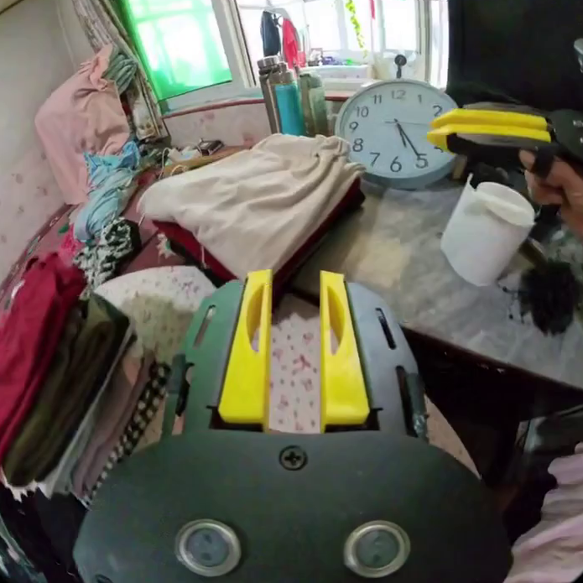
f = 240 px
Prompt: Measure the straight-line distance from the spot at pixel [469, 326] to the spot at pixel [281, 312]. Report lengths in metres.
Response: 0.32 metres

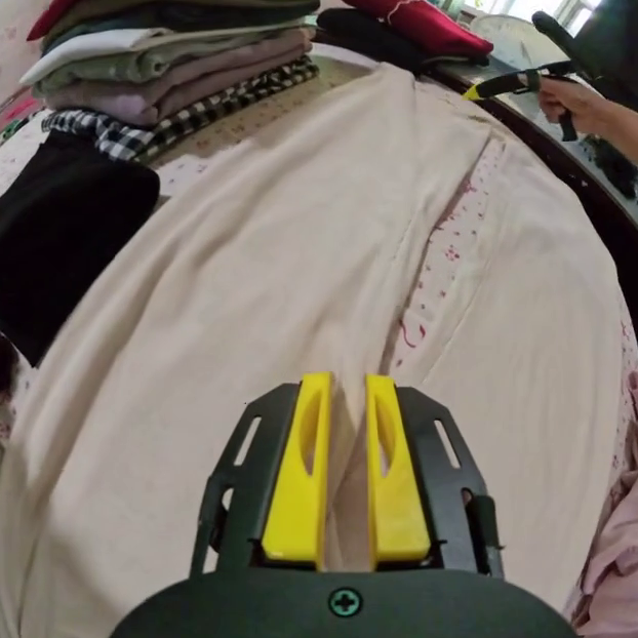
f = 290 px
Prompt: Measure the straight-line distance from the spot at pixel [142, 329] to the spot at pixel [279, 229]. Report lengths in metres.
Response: 0.15 metres

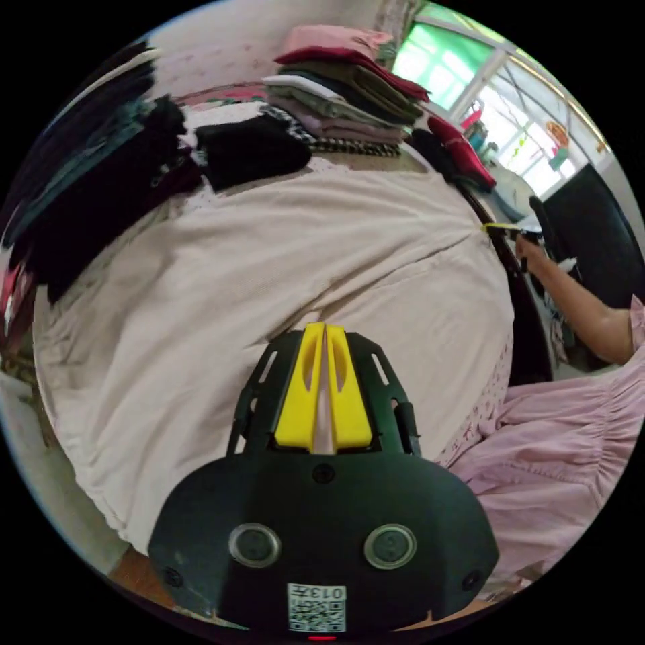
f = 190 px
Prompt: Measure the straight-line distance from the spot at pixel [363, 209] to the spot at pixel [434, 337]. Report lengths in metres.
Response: 0.27 metres

